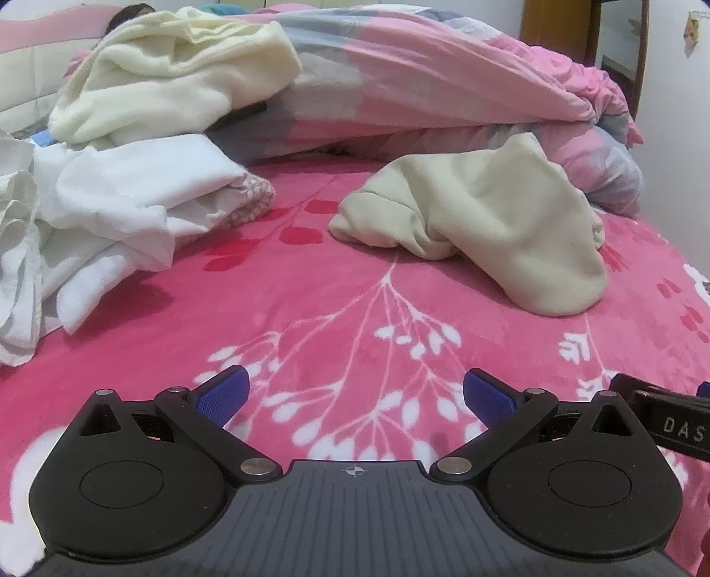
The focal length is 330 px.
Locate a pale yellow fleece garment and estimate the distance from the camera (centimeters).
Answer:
(168, 75), 25.5 centimeters

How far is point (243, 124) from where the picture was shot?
1.386 ft

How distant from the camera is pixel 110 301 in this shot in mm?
211

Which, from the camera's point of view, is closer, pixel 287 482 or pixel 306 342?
pixel 287 482

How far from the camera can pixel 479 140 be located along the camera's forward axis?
54.3cm

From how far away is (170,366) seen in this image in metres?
0.175

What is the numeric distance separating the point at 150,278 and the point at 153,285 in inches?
0.43

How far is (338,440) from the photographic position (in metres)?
0.156

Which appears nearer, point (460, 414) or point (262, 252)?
point (460, 414)

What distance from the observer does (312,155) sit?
0.538m

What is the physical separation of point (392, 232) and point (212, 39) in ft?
1.030

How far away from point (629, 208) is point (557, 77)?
39.8 cm

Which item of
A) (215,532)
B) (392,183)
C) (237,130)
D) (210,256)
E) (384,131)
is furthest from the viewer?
(384,131)

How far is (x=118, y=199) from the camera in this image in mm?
180

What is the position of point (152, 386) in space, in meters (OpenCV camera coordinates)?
(-0.118, 0.053, 0.161)

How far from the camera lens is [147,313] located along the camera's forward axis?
0.684ft

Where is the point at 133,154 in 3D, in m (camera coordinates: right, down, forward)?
(-0.209, -0.132, 0.240)

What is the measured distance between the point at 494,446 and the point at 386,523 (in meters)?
0.034
